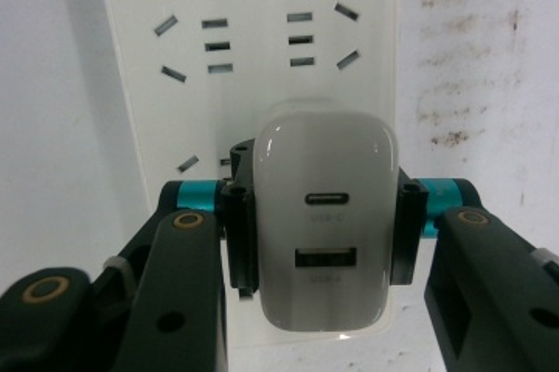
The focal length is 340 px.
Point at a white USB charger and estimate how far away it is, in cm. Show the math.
Position in the image: (325, 222)
Edges: (326, 110), (326, 330)
Size in the image = 330 - 110 = 220 px
Actual size: about 5.4 cm
Distance from the camera = focal length * actual size / size in the image = 340 * 5.4 / 220 = 8.3 cm
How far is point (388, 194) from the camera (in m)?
0.076
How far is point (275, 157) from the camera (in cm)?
7.4
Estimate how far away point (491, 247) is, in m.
0.062
